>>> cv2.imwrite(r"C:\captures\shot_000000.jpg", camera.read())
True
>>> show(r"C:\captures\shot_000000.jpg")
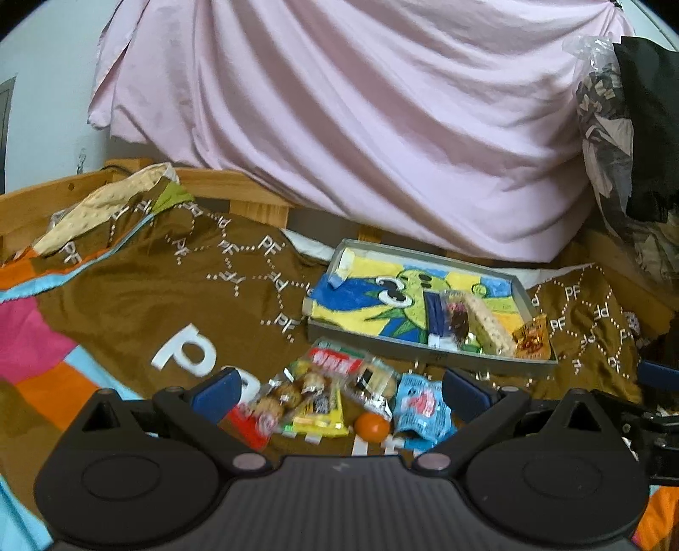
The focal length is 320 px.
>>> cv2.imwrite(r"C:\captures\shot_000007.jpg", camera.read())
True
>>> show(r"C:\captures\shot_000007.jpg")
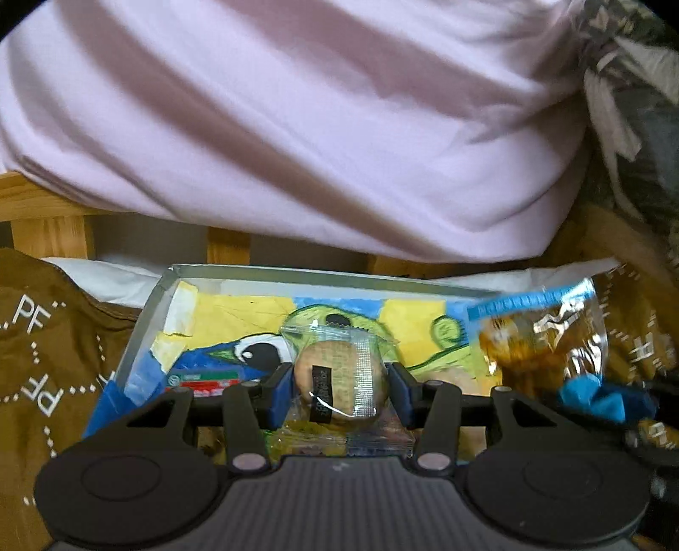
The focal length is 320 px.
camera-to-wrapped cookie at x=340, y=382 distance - 0.134 m.
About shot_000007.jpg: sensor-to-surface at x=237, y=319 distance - 0.267 m.
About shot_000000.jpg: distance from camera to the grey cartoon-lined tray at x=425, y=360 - 0.381 m.
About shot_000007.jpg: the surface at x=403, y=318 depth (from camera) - 0.298 m.
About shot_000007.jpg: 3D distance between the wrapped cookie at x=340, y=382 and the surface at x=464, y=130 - 0.345 m.
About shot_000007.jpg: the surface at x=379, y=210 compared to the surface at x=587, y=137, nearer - The surface at x=379, y=210.
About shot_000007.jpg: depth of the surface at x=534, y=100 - 0.314 m.
